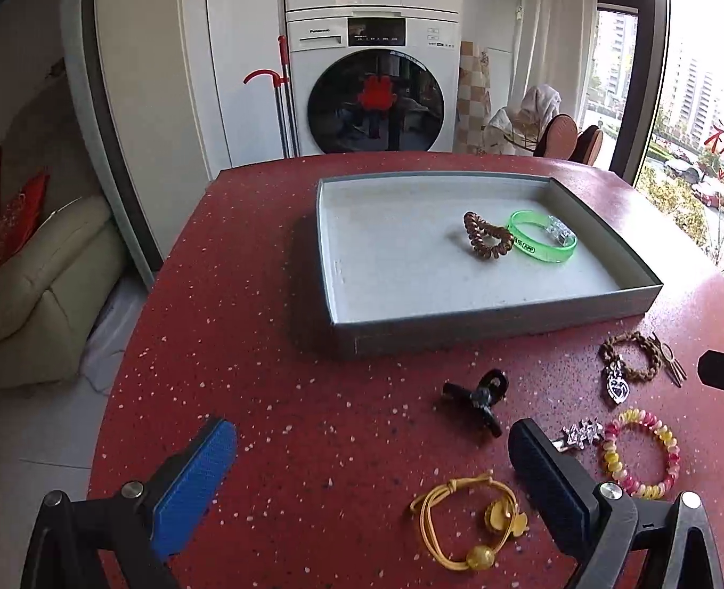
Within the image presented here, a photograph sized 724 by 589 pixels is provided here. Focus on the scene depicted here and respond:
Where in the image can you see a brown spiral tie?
(487, 236)

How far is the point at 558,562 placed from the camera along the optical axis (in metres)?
0.103

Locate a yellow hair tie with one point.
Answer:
(467, 521)

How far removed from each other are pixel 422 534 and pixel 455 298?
167 millimetres

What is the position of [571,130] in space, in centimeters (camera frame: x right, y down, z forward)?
(59.7, -49.3, 72.6)

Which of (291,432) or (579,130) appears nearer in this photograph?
(291,432)

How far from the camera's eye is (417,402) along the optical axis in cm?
18.3

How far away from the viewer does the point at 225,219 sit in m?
0.362

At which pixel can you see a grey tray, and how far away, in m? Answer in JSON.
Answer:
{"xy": [502, 329], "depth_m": 0.204}

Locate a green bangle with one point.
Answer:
(542, 237)

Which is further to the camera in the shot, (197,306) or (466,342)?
(197,306)

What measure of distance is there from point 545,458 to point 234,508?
0.153 metres

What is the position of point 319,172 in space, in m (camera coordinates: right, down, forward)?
(-0.061, -0.173, 0.443)

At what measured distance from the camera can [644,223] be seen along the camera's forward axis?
14.20 inches

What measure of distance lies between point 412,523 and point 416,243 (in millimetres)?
228

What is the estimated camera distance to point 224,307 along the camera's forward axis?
9.91 inches

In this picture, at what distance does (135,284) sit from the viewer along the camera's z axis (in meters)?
1.100

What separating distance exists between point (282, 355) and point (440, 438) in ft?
0.377

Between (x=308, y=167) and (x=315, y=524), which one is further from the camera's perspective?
(x=308, y=167)

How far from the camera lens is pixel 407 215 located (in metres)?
0.333

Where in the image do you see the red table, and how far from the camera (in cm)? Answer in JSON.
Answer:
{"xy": [262, 335], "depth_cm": 22.9}

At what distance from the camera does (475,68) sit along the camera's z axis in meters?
1.031
